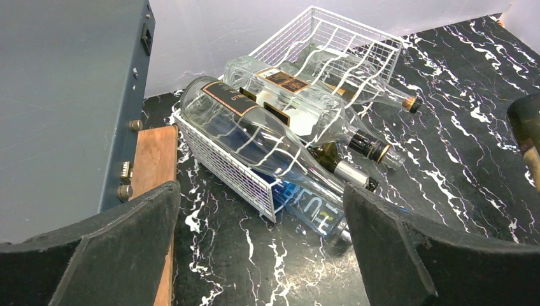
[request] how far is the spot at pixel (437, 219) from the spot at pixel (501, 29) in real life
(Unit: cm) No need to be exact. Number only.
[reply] 59
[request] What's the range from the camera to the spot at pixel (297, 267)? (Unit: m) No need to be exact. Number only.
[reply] 0.43
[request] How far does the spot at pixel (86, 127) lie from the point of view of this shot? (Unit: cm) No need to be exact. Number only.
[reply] 22
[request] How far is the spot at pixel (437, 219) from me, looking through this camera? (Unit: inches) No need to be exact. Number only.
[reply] 18
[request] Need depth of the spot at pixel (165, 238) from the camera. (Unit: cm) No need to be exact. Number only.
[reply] 13
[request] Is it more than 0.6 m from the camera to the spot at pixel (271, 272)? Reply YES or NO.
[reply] NO
